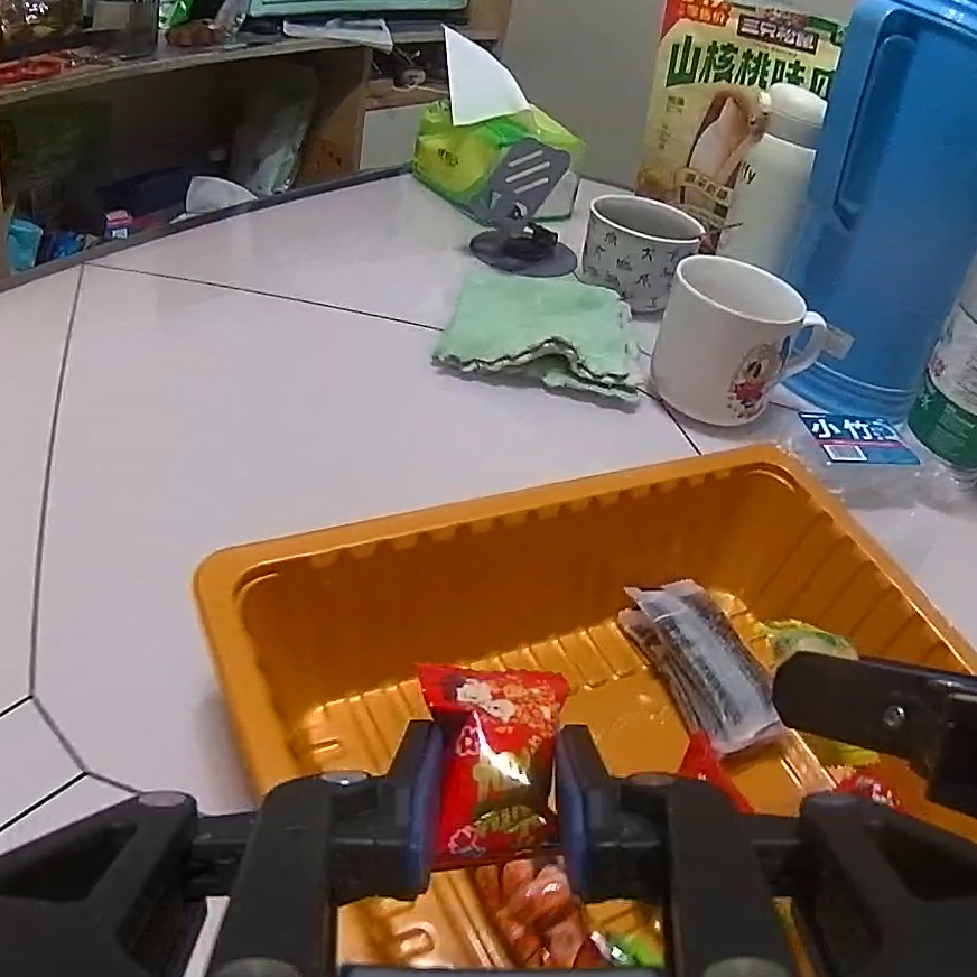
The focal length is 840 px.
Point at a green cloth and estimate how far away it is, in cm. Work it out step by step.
Location: (558, 332)
Edge pixels: (454, 311), (637, 347)
Apparent span = √((637 − 454)² + (347 − 311)²) = 187 px
Physical span ≈ 11.9 cm
Distance = focal length × physical span / apparent span = 840 × 11.9 / 187 = 53.5 cm
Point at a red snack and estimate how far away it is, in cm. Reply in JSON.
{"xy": [496, 811], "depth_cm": 14.0}
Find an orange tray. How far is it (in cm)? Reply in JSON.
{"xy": [322, 624], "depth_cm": 30.0}
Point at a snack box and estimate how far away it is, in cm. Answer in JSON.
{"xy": [726, 48], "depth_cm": 59.2}
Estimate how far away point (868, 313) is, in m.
0.510
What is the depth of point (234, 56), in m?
0.939
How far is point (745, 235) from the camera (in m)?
0.617
